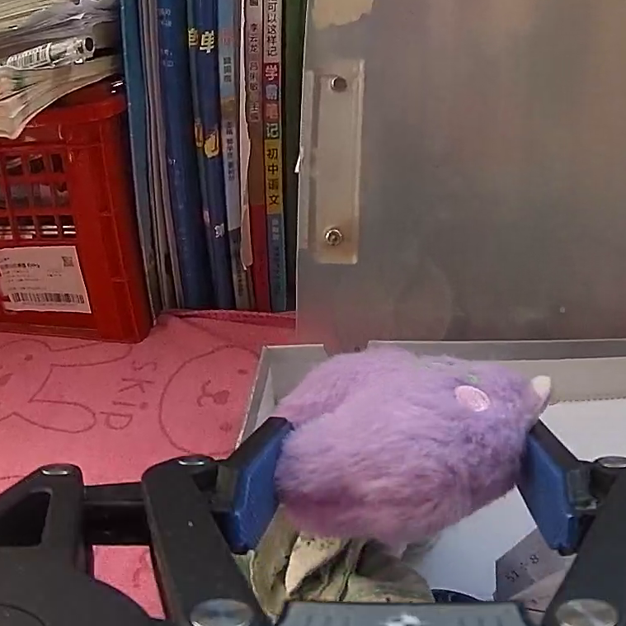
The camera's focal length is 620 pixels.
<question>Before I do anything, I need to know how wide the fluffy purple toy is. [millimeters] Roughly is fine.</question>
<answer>52</answer>
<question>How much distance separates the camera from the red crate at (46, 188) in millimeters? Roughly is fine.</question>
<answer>296</answer>
